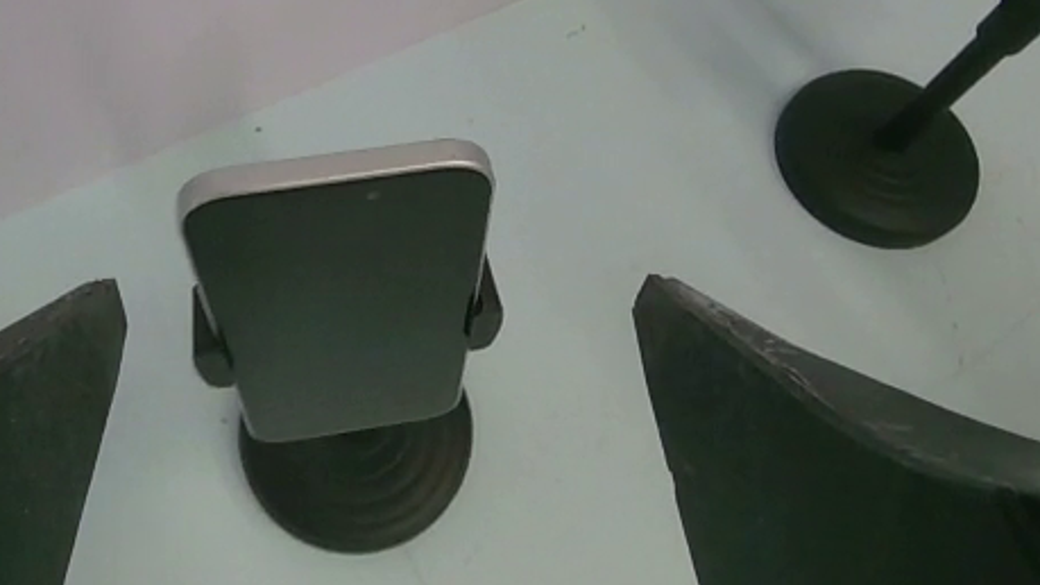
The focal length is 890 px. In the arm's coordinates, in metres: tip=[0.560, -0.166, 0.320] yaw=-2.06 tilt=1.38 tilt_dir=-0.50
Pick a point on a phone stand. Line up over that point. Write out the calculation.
Phone stand: pixel (365, 490)
Going straight down, the gripper lands at: (377, 519)
Error right in the image ≈ -0.005 m
Error up in the image ≈ 0.012 m
Image right, in the arm's axes = (cos(yaw), sin(yaw)) = (cos(-2.06), sin(-2.06)) = (-0.470, -0.883)
Image up, in the arm's axes = (-sin(yaw), cos(yaw)) = (0.883, -0.470)
Move = error right × image right + error up × image up = -0.005 × (-0.470, -0.883) + 0.012 × (0.883, -0.470) = (0.013, -0.001) m
Goal = tip + move = (0.560, -0.166) + (0.013, -0.001) = (0.573, -0.167) m
Distance to move = √(0.013² + (-0.001)²) = 0.013 m
Lined up to begin with (within 0.02 m)? 0.013 < 0.02, so yes
